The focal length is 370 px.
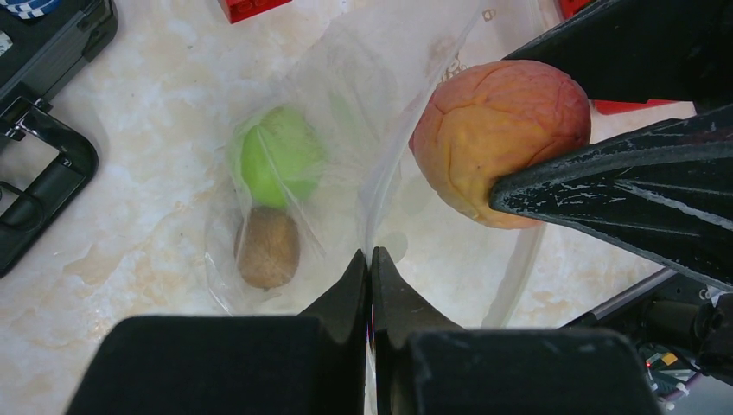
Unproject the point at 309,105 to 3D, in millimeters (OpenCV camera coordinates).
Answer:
(-58, -95, 348)

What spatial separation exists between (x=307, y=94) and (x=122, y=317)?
0.25 metres

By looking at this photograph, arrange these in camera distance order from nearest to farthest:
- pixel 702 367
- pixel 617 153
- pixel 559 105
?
pixel 617 153 < pixel 559 105 < pixel 702 367

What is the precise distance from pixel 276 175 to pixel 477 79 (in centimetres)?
21.2

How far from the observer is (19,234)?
269 millimetres

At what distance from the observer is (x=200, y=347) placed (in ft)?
0.11

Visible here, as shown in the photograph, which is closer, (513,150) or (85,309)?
(513,150)

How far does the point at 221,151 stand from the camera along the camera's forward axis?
332 mm

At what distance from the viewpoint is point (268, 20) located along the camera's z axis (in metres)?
0.35

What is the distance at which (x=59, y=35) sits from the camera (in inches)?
10.07

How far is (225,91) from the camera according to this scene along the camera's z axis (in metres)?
0.33

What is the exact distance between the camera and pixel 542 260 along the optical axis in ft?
1.40

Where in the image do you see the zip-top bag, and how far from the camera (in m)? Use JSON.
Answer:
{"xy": [363, 104], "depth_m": 0.363}

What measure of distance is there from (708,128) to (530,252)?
0.36 m

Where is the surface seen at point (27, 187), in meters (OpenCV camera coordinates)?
(-0.270, -0.016, 0.288)

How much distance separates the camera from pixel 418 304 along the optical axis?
0.292 ft

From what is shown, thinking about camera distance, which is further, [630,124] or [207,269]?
[630,124]

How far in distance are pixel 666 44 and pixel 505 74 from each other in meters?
0.06

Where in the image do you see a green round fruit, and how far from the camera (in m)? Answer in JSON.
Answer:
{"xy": [277, 156], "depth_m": 0.304}
